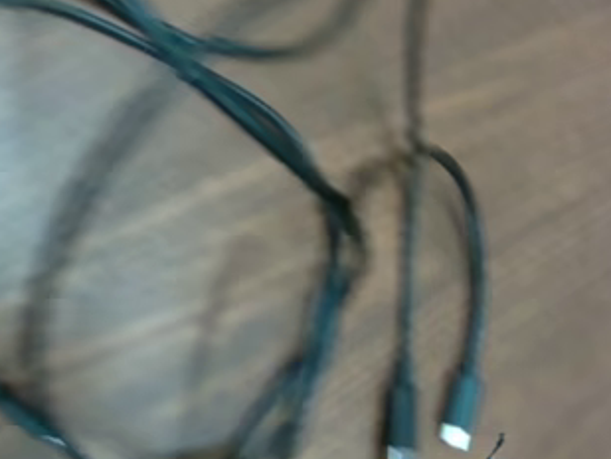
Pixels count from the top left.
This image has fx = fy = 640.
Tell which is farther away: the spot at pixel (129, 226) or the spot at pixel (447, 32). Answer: The spot at pixel (447, 32) is further.
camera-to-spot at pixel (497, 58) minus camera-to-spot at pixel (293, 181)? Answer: My estimate is 4.9 centimeters.
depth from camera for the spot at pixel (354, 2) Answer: Looks like 28.2 centimeters.
